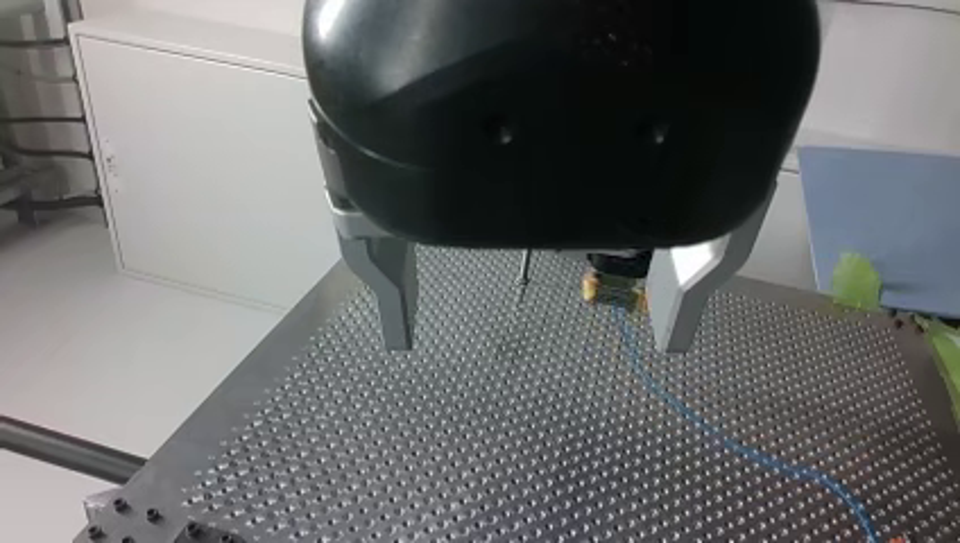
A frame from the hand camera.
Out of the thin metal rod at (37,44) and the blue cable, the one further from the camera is the thin metal rod.
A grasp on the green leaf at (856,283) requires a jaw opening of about 0.069 m.
